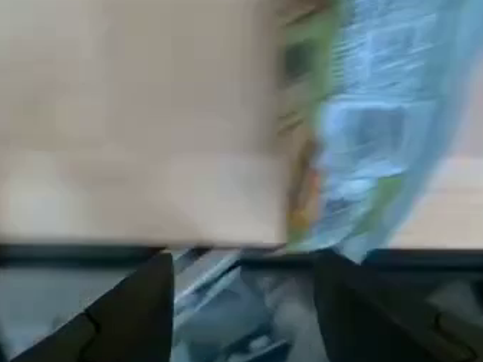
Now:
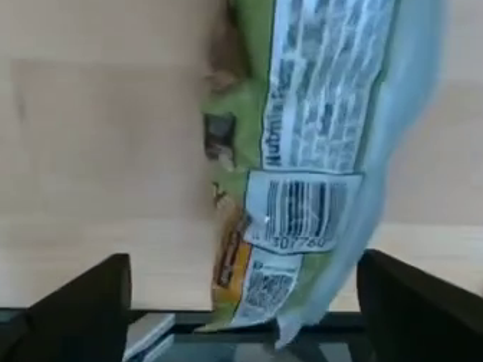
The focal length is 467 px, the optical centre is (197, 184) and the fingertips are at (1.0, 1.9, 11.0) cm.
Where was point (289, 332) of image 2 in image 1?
[358, 256]
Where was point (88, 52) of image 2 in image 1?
out of view
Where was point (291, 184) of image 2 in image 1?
[365, 110]
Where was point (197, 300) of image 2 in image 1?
[263, 233]
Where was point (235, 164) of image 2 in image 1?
[311, 91]
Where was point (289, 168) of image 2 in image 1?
[364, 94]
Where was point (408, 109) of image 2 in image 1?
out of view
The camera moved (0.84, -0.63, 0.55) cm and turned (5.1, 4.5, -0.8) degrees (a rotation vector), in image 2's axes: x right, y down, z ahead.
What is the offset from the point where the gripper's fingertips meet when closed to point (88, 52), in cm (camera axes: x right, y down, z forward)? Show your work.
In image 1: out of view, so can't triangulate
Estimated depth ≈ 10.3 cm
Right of the camera = (x − centre x) × depth ÷ focal length = (88 − 197) × 10.3 ÷ 467 = -2.4 cm
Down from the camera = (y − centre y) × depth ÷ focal length = (52 − 184) × 10.3 ÷ 467 = -2.9 cm
From the fingertips = (right, down, depth) − fingertips = (-2.4, -2.9, 10.3) − (1.0, 1.9, 11.0) = (-3.4, -4.8, -0.7) cm
Between the fingers? no
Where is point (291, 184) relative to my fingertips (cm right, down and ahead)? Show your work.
In image 1: (365, 110)
Lens distortion: small
With the camera's turn undone = (365, 110) rotated by (-5.1, -4.5, 0.8) degrees = (324, 155)
Disparity in x = 324 − 291 = 33 px
Pixels from centre = 324 − 197 = 127 px
Depth = (focal length × move right − pixels from centre × move ahead) ÷ disparity = (467 × 0.84 − 127 × 0.55) ÷ 33 = (392.28 − 69.85) ÷ 33 = 322.43 ÷ 33 = 9.8 cm
Right of the camera = (x − centre x) × depth ÷ focal length = (291 − 197) × 9.8 ÷ 467 = 2.0 cm
Down from the camera = (y − centre y) × depth ÷ focal length = (184 − 184) × 9.8 ÷ 467 = 0.0 cm
From the fingertips = (right, down, depth) − fingertips = (2.0, 0.0, 9.8) − (1.0, 1.9, 11.0) = (1.0, -1.9, -1.2) cm
Between the fingers? no
